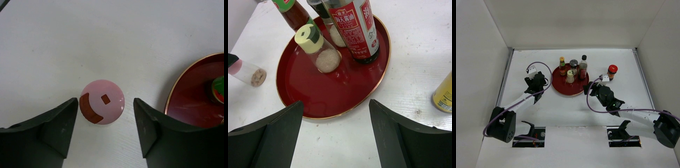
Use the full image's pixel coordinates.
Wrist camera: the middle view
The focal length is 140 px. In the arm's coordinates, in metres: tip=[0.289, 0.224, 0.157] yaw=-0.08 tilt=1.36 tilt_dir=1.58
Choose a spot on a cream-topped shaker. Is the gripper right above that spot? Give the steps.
Cream-topped shaker: at (315, 45)
Going straight down, the gripper lands at: (366, 124)
Gap right in the image ≈ -0.060 m
Gap up in the image ≈ 0.135 m
Image right, in the arm's axes = (cos(yaw), sin(yaw)) = (cos(-0.08), sin(-0.08)) = (0.997, -0.080)
Image up, in the arm's axes = (-sin(yaw), cos(yaw)) = (0.080, 0.997)
Move = gap right × image right + gap up × image up = -0.060 × (0.997, -0.080) + 0.135 × (0.080, 0.997) = (-0.049, 0.139) m
Target = tip + move = (0.289, 0.224) + (-0.049, 0.139) = (0.240, 0.363) m
Length of the move = √((-0.049)² + 0.139²) = 0.147 m
Lined up (within 0.02 m)? 0.147 ≥ 0.02, so no
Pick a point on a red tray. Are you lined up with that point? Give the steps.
Red tray: at (294, 94)
Going straight down, the gripper lands at: (366, 124)
Gap right in the image ≈ -0.176 m
Gap up in the image ≈ 0.088 m
Image right, in the arm's axes = (cos(yaw), sin(yaw)) = (cos(-0.08), sin(-0.08)) = (0.997, -0.080)
Image up, in the arm's axes = (-sin(yaw), cos(yaw)) = (0.080, 0.997)
Move = gap right × image right + gap up × image up = -0.176 × (0.997, -0.080) + 0.088 × (0.080, 0.997) = (-0.168, 0.102) m
Target = tip + move = (0.289, 0.224) + (-0.168, 0.102) = (0.121, 0.326) m
Length of the move = √((-0.168)² + 0.102²) = 0.197 m
Lined up (within 0.02 m)? 0.197 ≥ 0.02, so no
